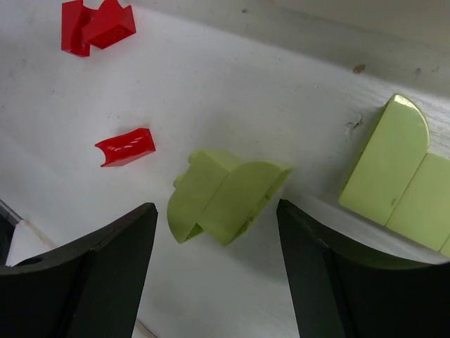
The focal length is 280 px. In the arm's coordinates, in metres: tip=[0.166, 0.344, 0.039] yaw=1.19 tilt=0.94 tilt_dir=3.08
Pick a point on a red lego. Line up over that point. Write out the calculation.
Red lego: pixel (125, 148)
Spot straight below the gripper: (216, 206)
Gap right in the image: about -0.066 m
Gap up in the image: about 0.035 m
Image right, in the arm's axes = (cos(yaw), sin(yaw)) = (cos(1.19), sin(1.19)) = (0.372, 0.928)
Image up, in the arm's axes = (-sin(yaw), cos(yaw)) = (-0.928, 0.372)
Move = gap right * image right + gap up * image up = -0.066 * (0.372, 0.928) + 0.035 * (-0.928, 0.372) = (-0.057, -0.048) m
Goal = tip + move = (0.166, 0.344) + (-0.057, -0.048) = (0.109, 0.296) m
Distance to move = sqrt((-0.057)^2 + (-0.048)^2) = 0.075 m
Lined up to begin with (within 0.02 m)? 0.075 >= 0.02, so no
